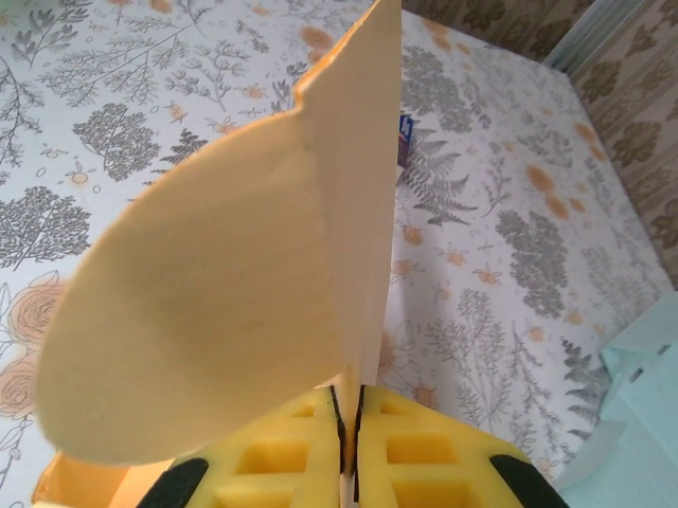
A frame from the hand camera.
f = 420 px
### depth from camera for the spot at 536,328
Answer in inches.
14.2 inches

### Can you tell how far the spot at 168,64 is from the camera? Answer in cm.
36.5 centimetres

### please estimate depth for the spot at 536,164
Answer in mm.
499 millimetres

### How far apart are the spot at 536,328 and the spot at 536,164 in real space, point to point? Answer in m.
0.232 metres

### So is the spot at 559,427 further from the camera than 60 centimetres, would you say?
no

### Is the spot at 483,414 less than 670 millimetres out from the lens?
yes

